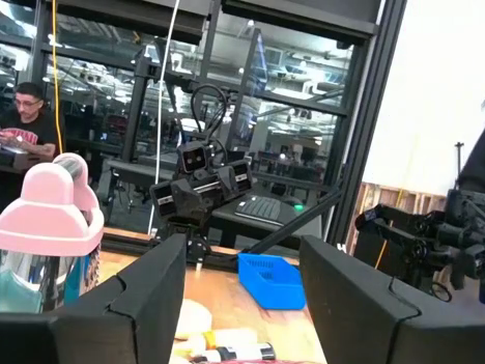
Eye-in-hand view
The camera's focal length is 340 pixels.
* **the pink handle at (39, 227) horizontal side vs hand:** left
* **tool tip to the pink handle at (39, 227) along axis (inches):** 5.4
